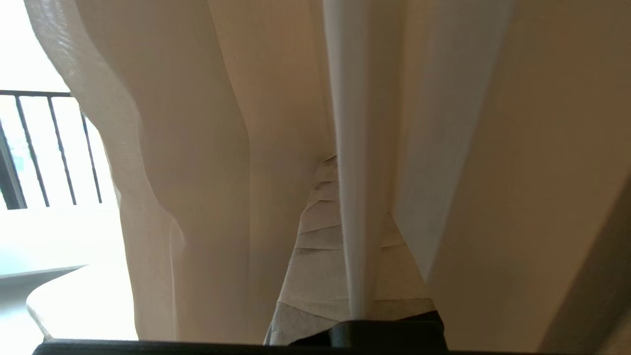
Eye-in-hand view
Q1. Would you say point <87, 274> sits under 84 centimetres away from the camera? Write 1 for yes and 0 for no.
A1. 0

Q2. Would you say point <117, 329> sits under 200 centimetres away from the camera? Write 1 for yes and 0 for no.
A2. 1

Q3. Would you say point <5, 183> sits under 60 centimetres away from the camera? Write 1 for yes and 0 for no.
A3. 0

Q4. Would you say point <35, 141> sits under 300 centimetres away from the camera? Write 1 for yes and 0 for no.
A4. 1

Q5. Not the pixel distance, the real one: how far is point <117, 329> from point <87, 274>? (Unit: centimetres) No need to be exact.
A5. Somewhere around 35 centimetres.

